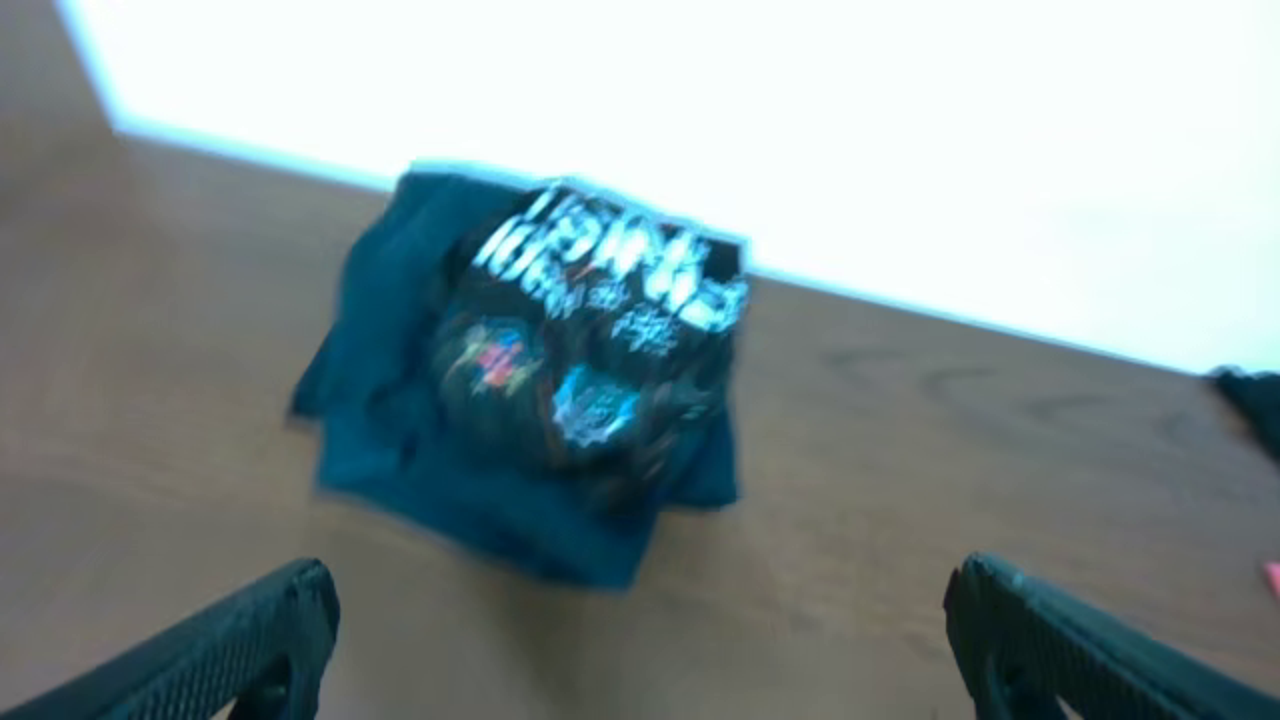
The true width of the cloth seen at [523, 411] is 0.307 m.
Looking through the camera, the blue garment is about 0.416 m away.
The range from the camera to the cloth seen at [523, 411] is 0.390 m.
